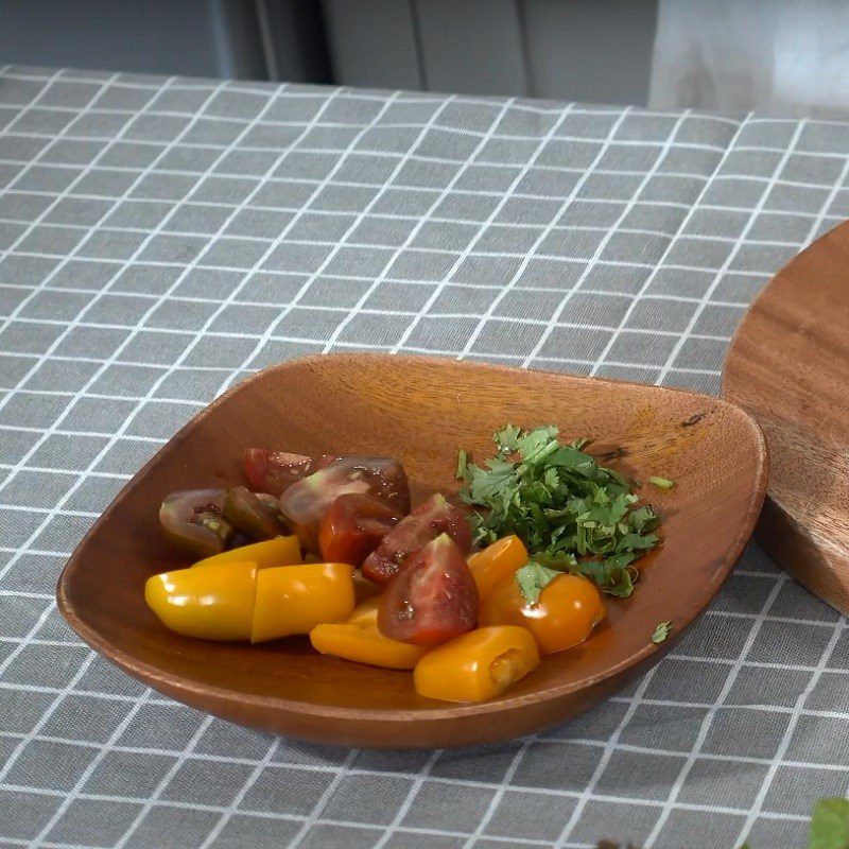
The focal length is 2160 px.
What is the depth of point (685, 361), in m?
0.937
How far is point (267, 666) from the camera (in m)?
0.704
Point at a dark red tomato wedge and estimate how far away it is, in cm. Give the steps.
Pixel: (339, 484)
Edge pixels: (282, 514), (403, 470)
Size in the image = √((403 - 282)² + (514 - 470)²) = 129 px
Physical size ≈ 4.4 cm
Distance = focal length · physical size / size in the image = 2160 · 4.4 / 129 = 73.7 cm
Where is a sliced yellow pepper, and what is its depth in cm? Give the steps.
Pixel: (477, 664)
Edge pixels: (415, 685), (536, 644)
Size in the image = √((536 - 415)² + (685 - 644)²) = 128 px
Physical size ≈ 4.0 cm
Distance = focal length · physical size / size in the image = 2160 · 4.0 / 128 = 67.5 cm
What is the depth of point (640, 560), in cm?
73.4
